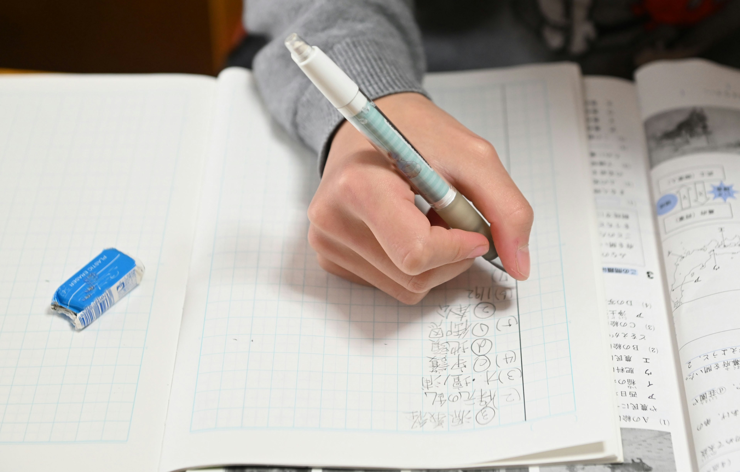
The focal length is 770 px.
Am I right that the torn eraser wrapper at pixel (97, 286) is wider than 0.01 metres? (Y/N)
Y
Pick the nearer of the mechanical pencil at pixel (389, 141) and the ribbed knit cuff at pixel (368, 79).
mechanical pencil
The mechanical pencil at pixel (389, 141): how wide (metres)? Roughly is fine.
0.01
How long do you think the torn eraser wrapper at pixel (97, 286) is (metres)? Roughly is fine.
0.04
